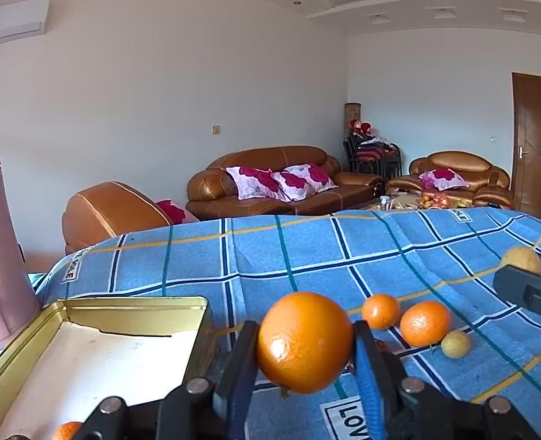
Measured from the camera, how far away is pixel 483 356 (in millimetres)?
191

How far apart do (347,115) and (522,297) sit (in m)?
4.767

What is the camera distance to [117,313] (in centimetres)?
26.5

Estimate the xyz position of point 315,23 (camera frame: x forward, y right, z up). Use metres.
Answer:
(3.591, 0.549, 2.880)

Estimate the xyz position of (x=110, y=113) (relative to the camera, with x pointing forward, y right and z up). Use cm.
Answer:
(210.0, -134.2, 91.5)

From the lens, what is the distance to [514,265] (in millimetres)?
112

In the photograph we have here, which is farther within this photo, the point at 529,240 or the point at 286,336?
the point at 529,240

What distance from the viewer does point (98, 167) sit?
2.120m

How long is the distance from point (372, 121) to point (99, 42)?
3.777 meters

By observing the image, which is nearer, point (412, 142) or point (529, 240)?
point (529, 240)

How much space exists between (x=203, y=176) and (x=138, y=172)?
0.607 metres

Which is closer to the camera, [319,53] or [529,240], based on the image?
[529,240]

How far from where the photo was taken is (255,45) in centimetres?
300.0

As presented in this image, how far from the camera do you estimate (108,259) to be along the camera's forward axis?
0.368 meters

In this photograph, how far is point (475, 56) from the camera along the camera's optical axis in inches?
115.29

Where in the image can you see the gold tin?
(72,311)

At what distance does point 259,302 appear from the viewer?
30.9cm

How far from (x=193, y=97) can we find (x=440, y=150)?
3.227 metres
